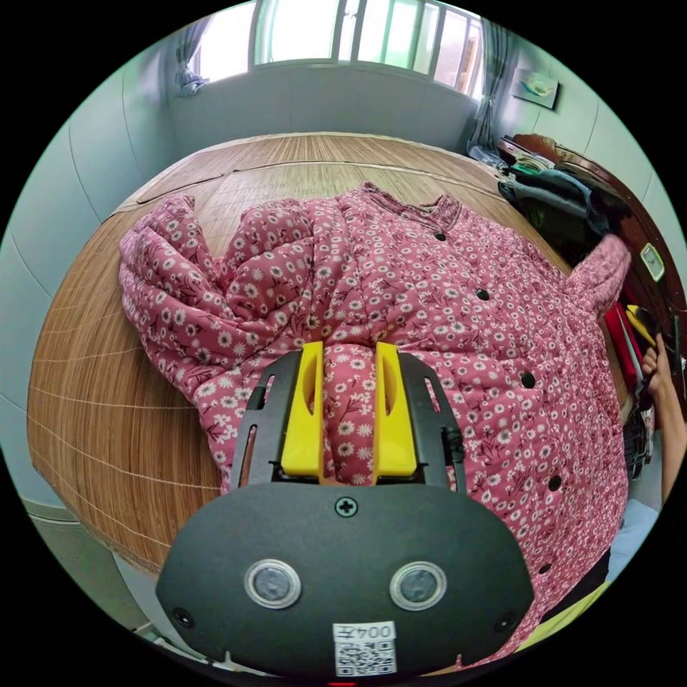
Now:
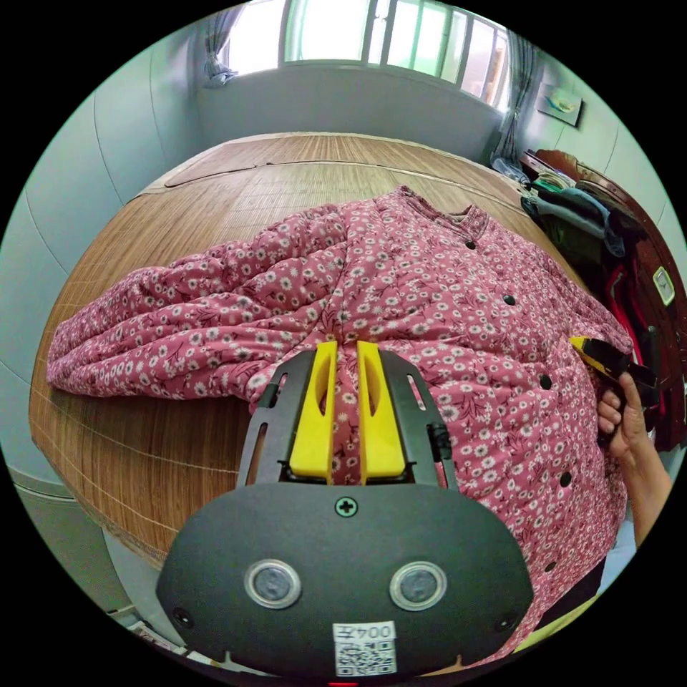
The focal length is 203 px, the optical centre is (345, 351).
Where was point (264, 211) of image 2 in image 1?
[226, 221]
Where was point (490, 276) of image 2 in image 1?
[462, 268]
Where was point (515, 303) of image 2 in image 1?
[489, 297]
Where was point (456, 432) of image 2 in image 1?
hidden
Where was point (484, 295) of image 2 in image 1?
[453, 291]
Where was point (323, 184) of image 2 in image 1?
[285, 187]
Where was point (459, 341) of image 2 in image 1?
[420, 346]
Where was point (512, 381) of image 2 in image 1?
[485, 383]
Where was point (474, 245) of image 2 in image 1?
[444, 236]
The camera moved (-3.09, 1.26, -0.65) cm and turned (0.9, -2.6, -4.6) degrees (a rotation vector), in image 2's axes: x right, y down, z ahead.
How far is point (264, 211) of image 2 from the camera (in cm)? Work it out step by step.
Match in image 1: (226, 221)
Lens distortion: too large to triangulate
Estimated depth ≈ 29.7 cm
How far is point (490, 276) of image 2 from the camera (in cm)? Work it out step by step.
Match in image 1: (462, 268)
Lens distortion: too large to triangulate
Estimated depth ≈ 23.0 cm
